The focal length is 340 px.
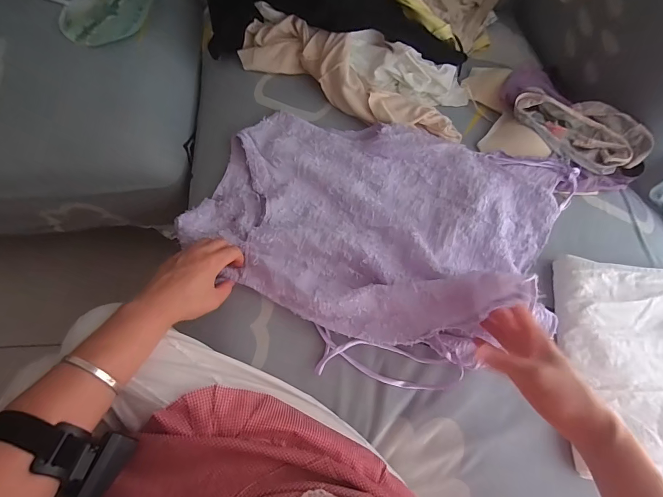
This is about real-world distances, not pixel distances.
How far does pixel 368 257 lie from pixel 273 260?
141 millimetres

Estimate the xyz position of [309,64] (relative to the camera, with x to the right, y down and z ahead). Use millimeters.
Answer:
(-42, -355, 658)

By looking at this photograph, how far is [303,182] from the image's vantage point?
1.899ft

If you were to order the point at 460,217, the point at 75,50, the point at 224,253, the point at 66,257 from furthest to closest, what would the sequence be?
the point at 66,257, the point at 75,50, the point at 460,217, the point at 224,253

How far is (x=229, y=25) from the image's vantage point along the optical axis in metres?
0.695

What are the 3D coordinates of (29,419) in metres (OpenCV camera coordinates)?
(-0.246, 0.139, 0.278)

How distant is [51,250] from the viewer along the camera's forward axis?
1010 millimetres

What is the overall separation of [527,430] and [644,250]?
14.29 inches

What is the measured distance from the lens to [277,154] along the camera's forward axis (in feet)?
1.937

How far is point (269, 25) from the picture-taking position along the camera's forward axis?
676 mm

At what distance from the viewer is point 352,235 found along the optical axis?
515mm

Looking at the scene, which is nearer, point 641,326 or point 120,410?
point 120,410

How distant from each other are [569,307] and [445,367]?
198 millimetres

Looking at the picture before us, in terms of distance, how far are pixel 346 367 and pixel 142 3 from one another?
0.859 metres

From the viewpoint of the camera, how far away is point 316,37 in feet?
2.110

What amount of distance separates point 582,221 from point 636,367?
0.762ft

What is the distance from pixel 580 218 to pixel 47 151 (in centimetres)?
117.6

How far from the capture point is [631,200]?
0.603 m

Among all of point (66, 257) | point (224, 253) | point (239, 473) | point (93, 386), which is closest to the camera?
point (93, 386)

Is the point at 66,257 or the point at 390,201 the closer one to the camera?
the point at 390,201

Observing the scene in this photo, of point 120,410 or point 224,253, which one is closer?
point 120,410

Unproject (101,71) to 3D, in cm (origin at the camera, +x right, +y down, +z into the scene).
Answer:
(-47.2, -36.5, 70.3)

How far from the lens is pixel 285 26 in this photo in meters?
0.656
